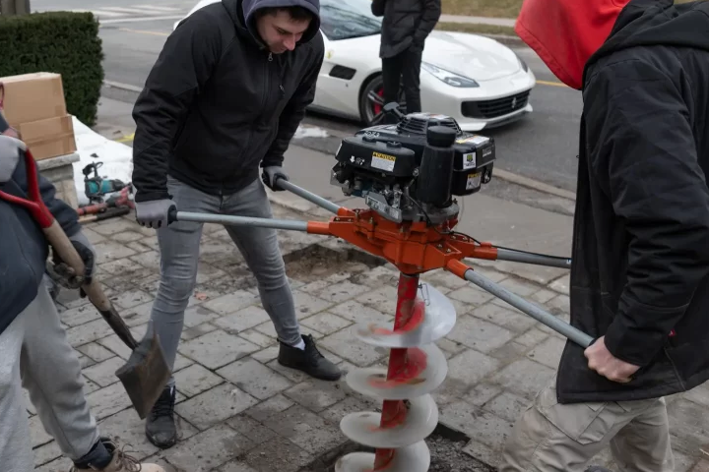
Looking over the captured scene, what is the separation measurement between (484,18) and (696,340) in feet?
58.0

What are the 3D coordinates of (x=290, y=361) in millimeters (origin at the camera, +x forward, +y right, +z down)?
(3616, -300, 592)

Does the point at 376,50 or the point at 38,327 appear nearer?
the point at 38,327

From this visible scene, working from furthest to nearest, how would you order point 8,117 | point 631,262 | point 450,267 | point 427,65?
1. point 427,65
2. point 8,117
3. point 450,267
4. point 631,262

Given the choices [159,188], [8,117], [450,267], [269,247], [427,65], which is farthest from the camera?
[427,65]

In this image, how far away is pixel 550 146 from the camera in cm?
809

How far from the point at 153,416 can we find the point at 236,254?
2.00m

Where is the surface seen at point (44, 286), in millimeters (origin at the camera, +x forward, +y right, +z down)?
(2210, -910, 149)

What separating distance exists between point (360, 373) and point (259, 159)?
1.00 meters

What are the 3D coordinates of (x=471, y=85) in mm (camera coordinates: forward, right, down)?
(8182, 1206, -1571)

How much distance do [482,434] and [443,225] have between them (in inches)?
49.1

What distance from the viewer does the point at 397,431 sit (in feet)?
8.90

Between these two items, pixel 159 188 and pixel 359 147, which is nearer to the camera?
pixel 359 147

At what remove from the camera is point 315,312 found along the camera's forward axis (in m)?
4.23

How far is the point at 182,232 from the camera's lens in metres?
3.04

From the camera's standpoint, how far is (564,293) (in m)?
4.51

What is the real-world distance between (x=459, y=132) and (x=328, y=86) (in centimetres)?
677

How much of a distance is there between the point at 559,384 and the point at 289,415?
1472mm

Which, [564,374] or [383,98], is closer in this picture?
[564,374]

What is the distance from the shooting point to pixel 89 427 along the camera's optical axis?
250cm

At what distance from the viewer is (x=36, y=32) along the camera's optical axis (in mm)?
7010

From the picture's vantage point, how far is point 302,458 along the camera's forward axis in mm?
2990

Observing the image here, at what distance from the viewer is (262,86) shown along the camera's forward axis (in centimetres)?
294
